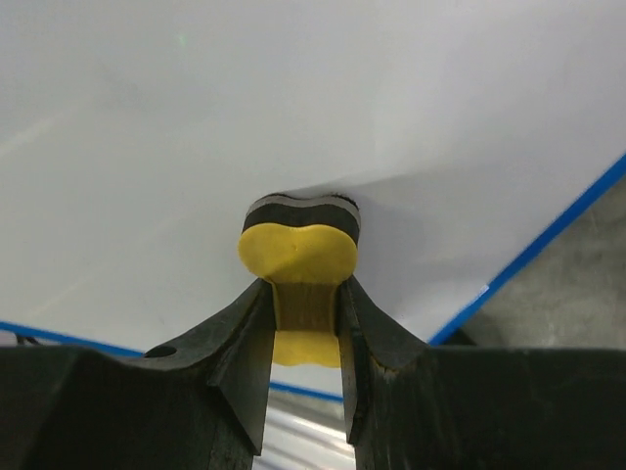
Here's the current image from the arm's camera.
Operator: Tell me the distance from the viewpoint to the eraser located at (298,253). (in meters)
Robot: 0.115 metres
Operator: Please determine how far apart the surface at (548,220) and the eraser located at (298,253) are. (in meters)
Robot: 0.086 metres
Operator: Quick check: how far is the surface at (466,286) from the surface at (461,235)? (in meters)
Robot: 0.026 metres
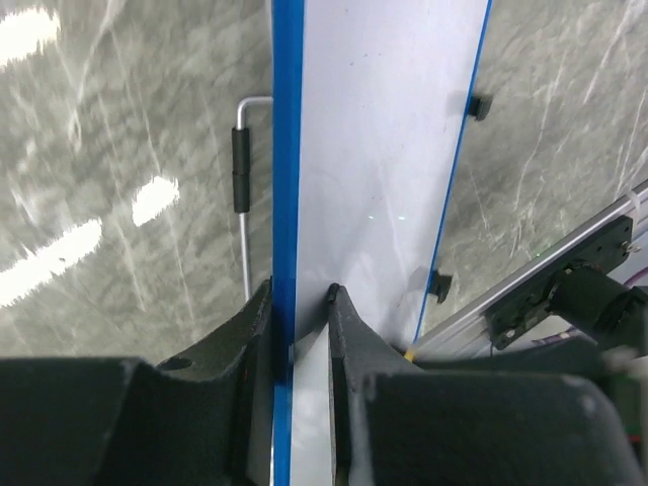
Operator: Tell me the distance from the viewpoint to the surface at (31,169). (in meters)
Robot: 0.204 metres
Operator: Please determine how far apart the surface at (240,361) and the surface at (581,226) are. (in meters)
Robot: 0.453 metres
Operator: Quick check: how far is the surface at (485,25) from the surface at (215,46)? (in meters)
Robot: 0.175 metres
